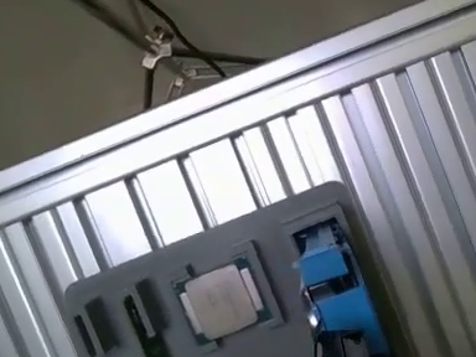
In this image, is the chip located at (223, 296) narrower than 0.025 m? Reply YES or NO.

NO

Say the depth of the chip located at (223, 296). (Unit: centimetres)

31.6

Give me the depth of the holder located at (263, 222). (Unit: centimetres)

32.7

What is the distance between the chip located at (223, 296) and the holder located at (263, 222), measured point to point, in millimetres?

55

